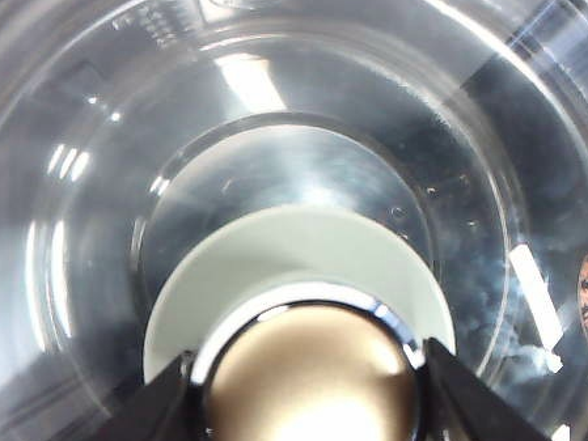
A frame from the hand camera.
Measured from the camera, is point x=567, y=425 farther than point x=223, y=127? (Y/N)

N

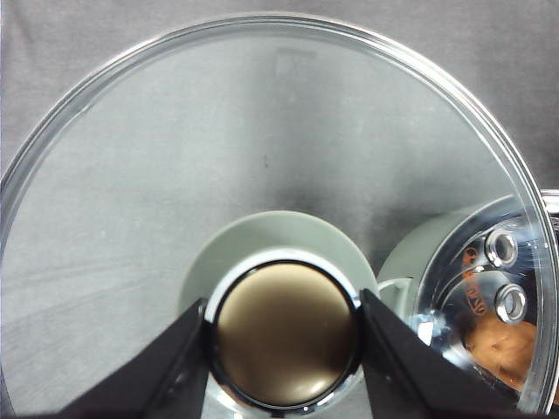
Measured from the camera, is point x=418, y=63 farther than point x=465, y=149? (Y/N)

N

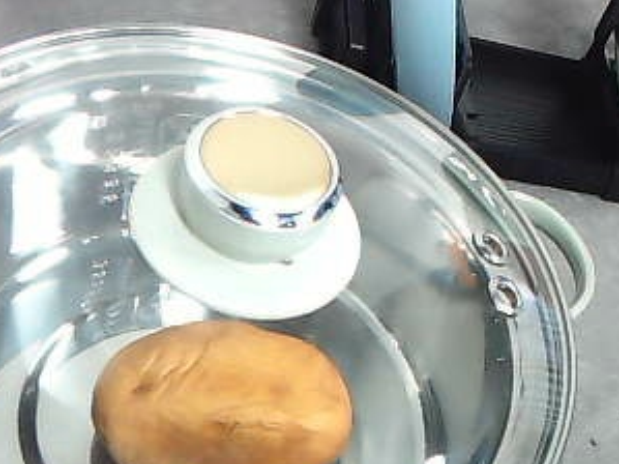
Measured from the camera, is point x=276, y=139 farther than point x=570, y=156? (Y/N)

N

